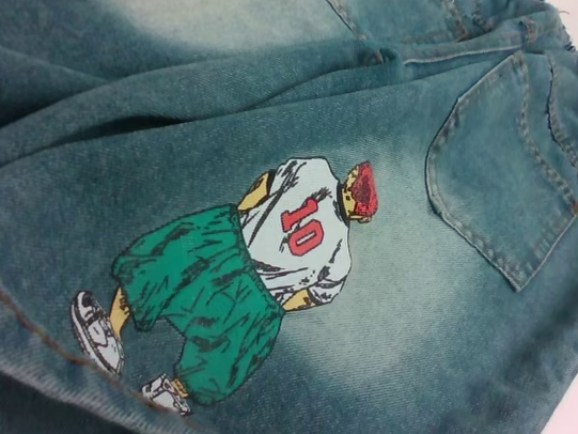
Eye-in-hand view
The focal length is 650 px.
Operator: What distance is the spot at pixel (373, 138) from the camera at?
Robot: Maybe 28.6 cm.
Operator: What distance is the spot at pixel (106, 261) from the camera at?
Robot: Maybe 19.1 cm.
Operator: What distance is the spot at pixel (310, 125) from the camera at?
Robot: Maybe 25.0 cm.
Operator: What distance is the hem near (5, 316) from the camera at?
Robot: Maybe 16.3 cm.
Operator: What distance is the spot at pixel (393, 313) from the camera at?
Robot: Maybe 27.7 cm.
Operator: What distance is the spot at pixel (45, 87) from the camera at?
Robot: Maybe 19.0 cm.
